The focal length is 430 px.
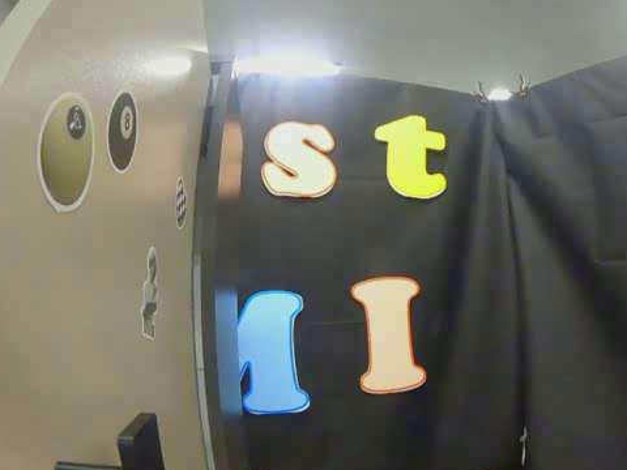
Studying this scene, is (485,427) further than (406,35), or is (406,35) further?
(406,35)

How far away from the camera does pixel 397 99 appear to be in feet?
3.919

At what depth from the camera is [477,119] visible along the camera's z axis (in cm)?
122.1

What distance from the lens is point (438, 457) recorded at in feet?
2.932

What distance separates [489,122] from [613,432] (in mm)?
1059

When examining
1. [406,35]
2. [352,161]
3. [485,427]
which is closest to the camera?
[485,427]

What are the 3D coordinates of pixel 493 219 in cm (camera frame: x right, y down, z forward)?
(48.6, -6.0, 107.4)

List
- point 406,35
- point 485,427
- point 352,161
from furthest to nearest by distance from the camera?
point 406,35 → point 352,161 → point 485,427

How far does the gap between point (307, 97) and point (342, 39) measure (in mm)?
416

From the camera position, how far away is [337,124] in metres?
1.111

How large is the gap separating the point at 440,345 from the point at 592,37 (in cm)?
123.1

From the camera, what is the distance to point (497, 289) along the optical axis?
99.3cm

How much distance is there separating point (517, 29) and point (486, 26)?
0.360 ft

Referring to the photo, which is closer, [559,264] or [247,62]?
[559,264]

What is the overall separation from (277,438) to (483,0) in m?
1.690

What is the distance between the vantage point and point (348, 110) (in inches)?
44.79

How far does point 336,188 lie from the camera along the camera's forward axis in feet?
3.448

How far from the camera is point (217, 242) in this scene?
428 mm

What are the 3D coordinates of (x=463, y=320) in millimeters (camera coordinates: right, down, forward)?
(379, 239, 990)

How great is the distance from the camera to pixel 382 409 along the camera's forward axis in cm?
91.7

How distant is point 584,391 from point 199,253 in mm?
829

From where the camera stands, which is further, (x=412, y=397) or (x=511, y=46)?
(x=511, y=46)

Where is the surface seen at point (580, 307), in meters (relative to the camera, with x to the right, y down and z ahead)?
(0.596, 0.162, 0.788)
